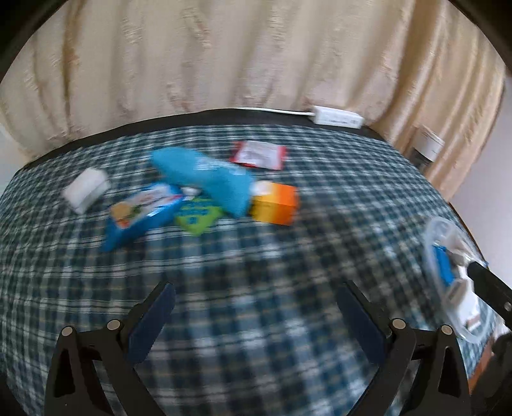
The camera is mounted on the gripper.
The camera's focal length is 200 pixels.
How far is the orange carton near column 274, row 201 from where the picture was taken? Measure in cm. Close to 19.3 cm.
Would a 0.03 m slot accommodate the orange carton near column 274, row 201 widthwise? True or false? False.
